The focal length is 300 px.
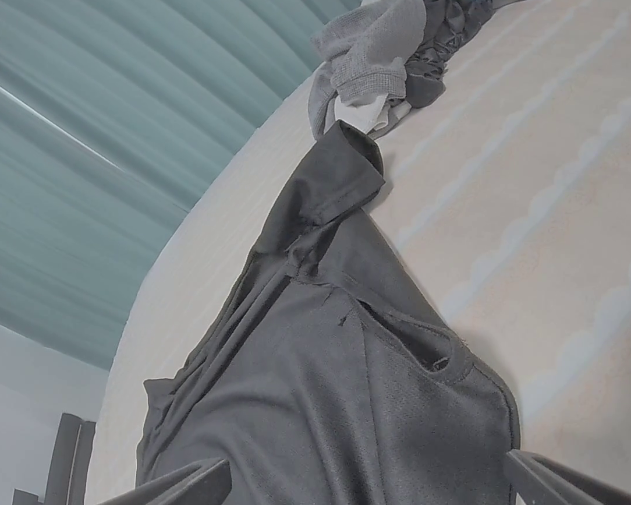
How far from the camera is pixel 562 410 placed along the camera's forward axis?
9.5cm

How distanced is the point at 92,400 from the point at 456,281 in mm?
2852

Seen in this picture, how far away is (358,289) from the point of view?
8.20 inches

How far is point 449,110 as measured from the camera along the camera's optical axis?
297 millimetres

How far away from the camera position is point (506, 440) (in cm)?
10.2

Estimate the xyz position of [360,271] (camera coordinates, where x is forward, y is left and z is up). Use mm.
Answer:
(229, -34, -14)

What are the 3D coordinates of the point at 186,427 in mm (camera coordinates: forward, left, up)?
(327, 169, -210)

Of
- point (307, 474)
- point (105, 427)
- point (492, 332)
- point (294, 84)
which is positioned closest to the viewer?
point (492, 332)

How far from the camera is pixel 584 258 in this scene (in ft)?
0.406

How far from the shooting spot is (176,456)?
0.312 metres

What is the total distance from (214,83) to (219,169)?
0.441 metres

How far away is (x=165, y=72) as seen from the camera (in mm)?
1316

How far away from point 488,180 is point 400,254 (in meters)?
0.089

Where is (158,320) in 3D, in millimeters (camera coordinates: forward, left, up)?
(732, 410, -161)

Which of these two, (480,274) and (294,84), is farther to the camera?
(294,84)

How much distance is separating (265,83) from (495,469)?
65.85 inches

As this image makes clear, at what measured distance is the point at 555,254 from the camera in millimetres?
138

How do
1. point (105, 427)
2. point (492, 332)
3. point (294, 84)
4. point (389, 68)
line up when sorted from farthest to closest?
1. point (294, 84)
2. point (105, 427)
3. point (389, 68)
4. point (492, 332)

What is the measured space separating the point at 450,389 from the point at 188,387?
34.3 cm

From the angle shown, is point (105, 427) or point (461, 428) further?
point (105, 427)

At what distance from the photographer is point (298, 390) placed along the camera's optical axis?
21.8 centimetres

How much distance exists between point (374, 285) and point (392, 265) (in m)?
0.020

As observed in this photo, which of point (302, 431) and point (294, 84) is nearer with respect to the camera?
point (302, 431)
